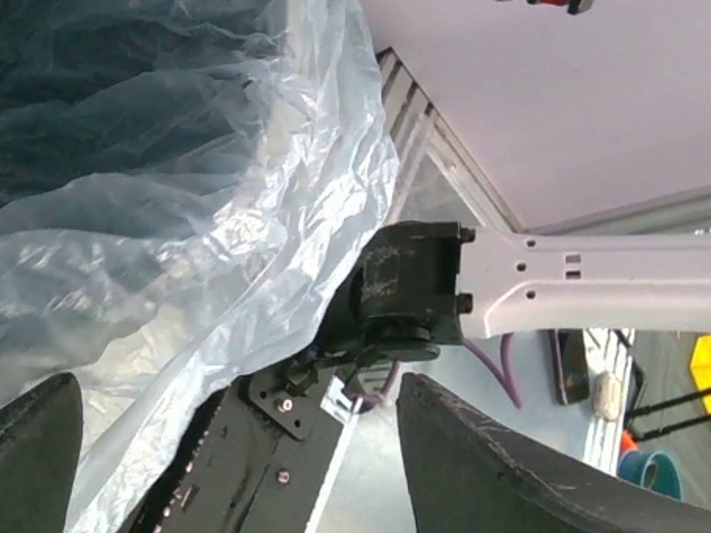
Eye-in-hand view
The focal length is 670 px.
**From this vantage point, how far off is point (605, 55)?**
674 mm

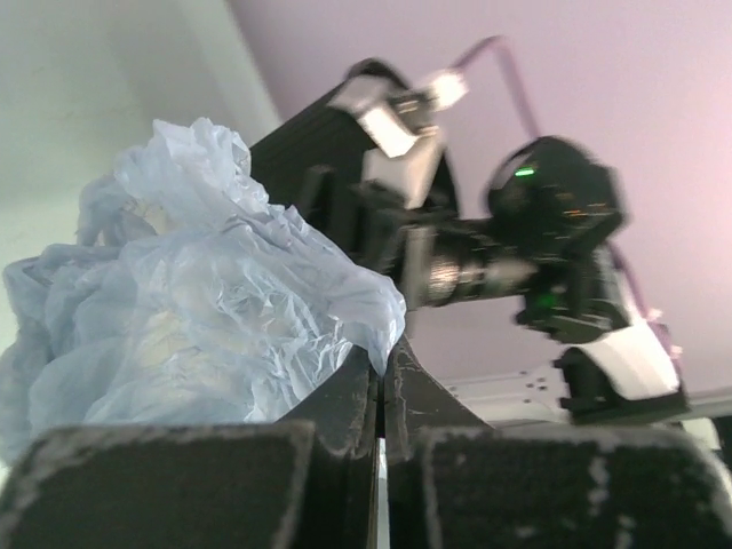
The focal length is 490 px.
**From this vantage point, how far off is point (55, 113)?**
516 mm

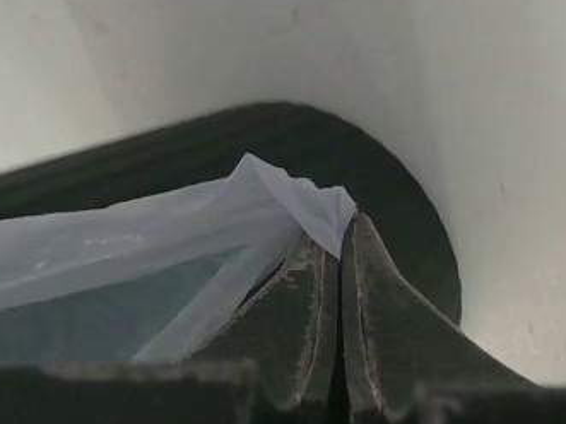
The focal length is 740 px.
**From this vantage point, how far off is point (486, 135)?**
312 mm

